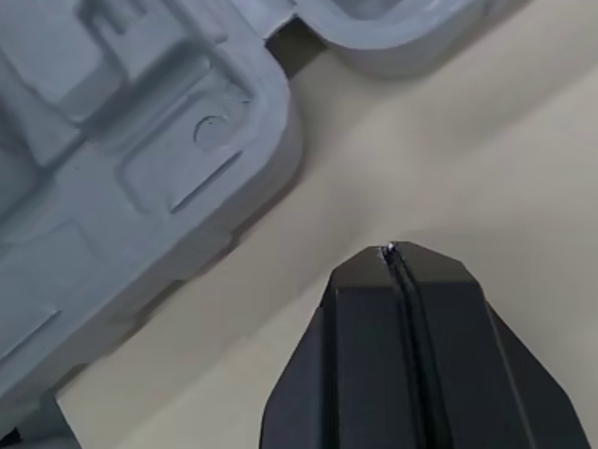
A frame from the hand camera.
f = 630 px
The z-distance from the camera to point 511,356 is 0.07 meters.
Looking through the camera, point 404,391 is about 0.06 meters away.
The distance from the camera to point 143,317 is 0.13 meters.
The distance from the camera to point 475,198 is 0.12 meters.
In the real scene, point 475,198 and point 511,356 are separated by 0.05 meters, point to point.
